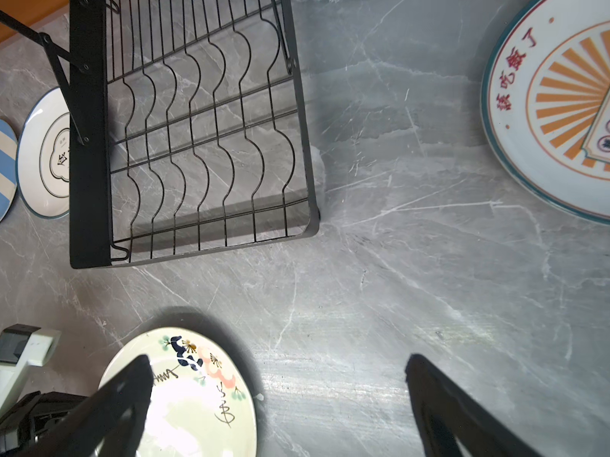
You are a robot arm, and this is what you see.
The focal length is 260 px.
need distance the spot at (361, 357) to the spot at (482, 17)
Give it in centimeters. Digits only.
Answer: 33.2
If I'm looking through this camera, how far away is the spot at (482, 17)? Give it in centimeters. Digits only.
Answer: 26.2
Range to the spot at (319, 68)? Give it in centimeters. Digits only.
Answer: 29.5
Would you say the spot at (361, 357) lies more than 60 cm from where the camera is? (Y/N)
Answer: N.
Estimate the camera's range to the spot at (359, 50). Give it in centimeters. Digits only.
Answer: 28.6
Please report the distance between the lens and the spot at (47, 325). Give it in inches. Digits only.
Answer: 14.8
